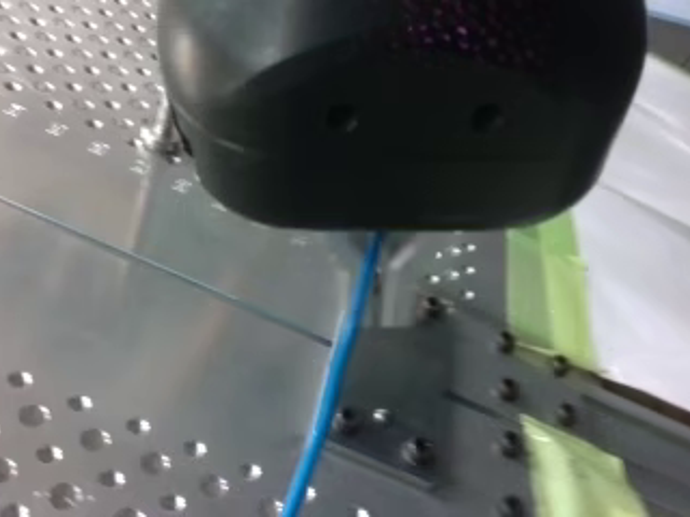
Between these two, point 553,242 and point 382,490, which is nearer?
point 382,490

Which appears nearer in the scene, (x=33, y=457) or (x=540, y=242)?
(x=33, y=457)

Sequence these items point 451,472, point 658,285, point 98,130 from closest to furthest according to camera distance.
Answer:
1. point 451,472
2. point 98,130
3. point 658,285

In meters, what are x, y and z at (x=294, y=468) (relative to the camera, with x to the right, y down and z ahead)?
(-0.018, 0.073, 0.226)

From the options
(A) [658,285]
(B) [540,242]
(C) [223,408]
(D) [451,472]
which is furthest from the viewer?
(A) [658,285]

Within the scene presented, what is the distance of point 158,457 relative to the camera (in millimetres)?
209

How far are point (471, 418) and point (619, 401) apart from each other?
97mm

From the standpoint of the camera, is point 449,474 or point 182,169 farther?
point 182,169

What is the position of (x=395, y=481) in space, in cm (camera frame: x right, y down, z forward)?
(1.9, 8.2, 23.9)

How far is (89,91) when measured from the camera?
0.326m

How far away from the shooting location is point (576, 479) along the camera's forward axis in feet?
0.889

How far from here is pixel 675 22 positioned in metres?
0.863

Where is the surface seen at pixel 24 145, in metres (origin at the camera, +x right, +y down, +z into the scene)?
(-0.138, -0.049, 0.282)

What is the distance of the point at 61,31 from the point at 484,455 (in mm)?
303

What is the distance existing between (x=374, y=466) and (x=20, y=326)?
134 mm

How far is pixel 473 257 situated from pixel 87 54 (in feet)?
0.765

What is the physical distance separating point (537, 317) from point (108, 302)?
217 mm

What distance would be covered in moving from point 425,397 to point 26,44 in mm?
263

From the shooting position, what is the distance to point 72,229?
0.261m

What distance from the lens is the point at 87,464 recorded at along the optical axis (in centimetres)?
19.8

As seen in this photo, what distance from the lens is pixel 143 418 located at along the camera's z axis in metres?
0.216

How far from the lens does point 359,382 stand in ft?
0.855

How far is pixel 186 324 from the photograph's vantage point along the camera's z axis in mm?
251
